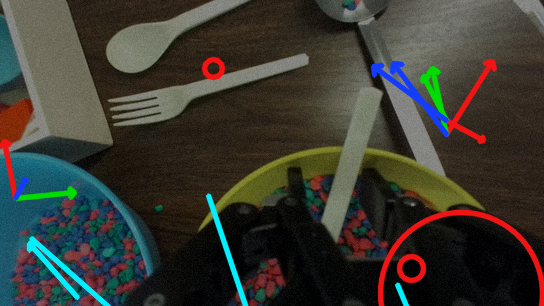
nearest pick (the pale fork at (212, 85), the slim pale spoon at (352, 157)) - The slim pale spoon.
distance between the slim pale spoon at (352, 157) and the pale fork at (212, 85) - 0.124 meters.
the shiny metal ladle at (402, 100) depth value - 0.205 meters.
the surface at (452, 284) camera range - 0.074 meters.
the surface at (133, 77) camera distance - 0.249 meters.
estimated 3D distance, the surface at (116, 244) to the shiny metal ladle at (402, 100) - 0.225 meters.
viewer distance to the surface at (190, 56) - 0.245 meters.
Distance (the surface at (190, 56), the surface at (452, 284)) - 0.228 meters.
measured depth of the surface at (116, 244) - 0.229 meters.
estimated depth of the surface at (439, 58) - 0.222 meters.
